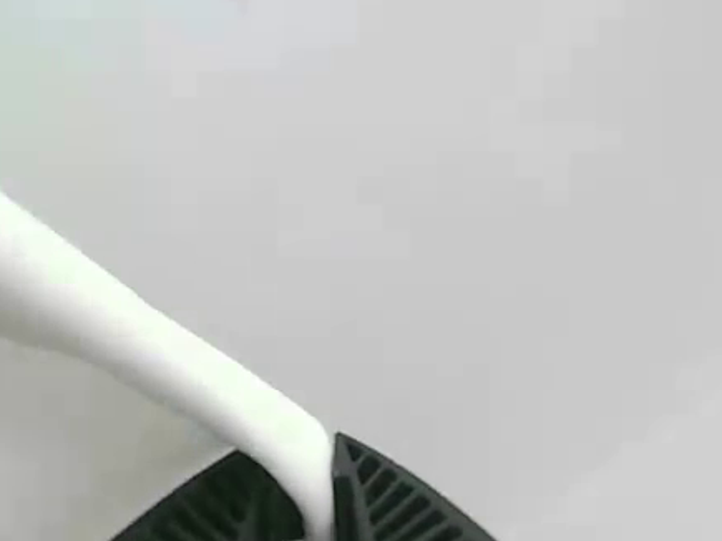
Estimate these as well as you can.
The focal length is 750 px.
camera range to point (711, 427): 0.268 metres
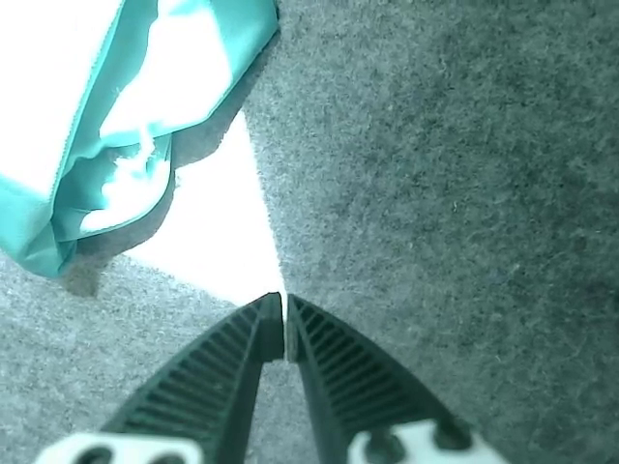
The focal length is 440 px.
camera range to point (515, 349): 0.232 metres
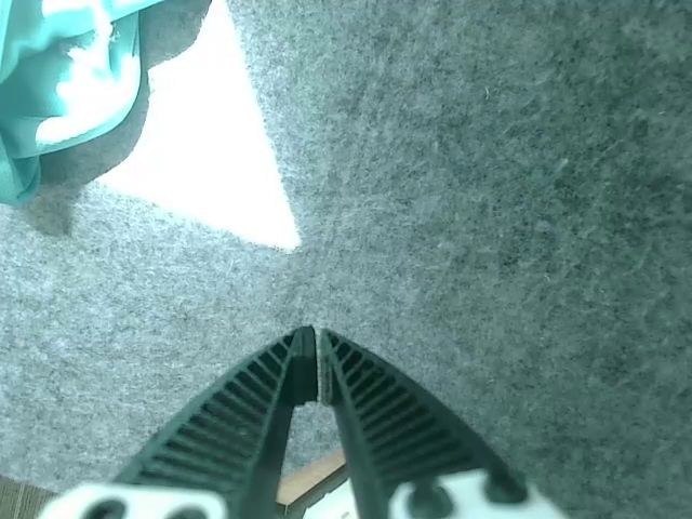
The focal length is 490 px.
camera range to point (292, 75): 0.205 metres
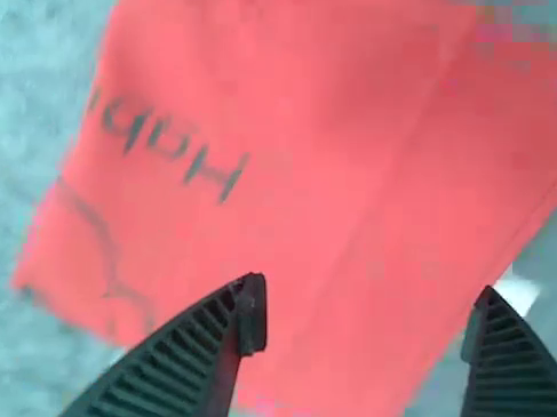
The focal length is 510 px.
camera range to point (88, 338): 0.220 metres
